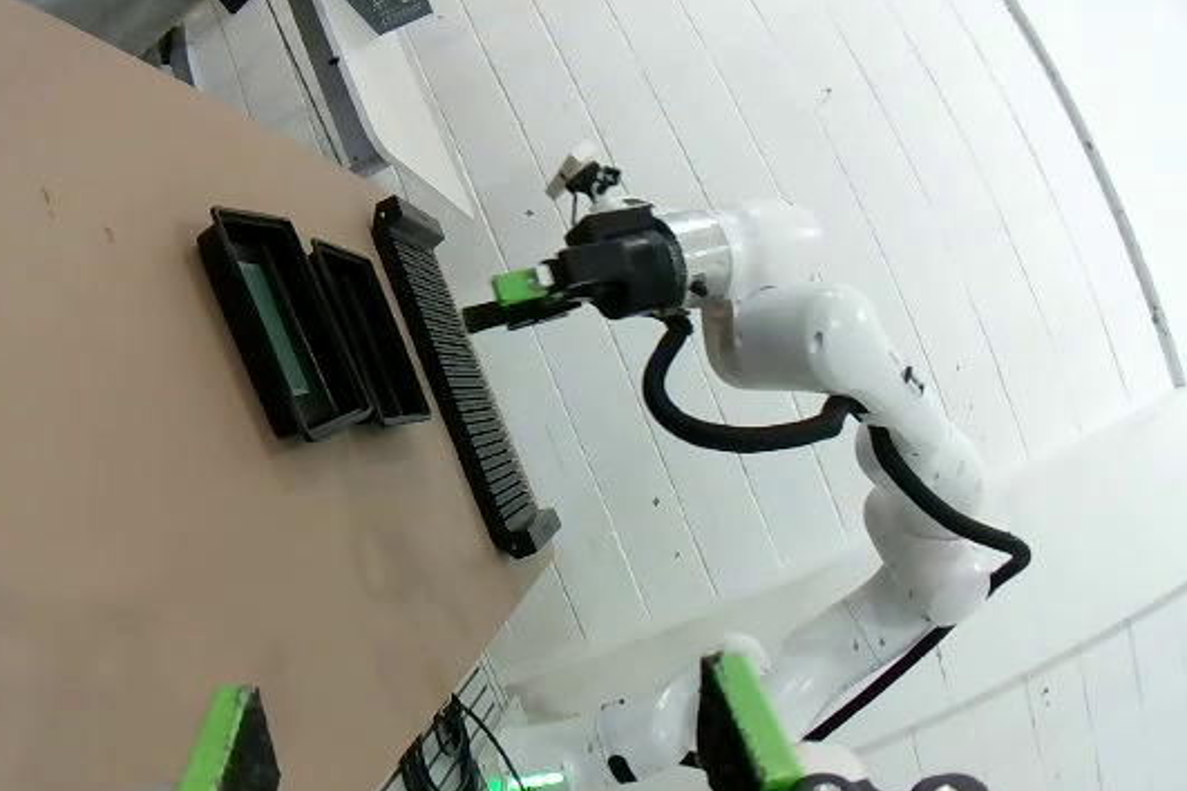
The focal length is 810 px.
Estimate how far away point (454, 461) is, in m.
0.95
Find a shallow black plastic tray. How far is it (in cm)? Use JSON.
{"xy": [314, 369], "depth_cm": 67.2}
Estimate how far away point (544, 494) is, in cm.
216.7
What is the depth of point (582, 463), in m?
2.14
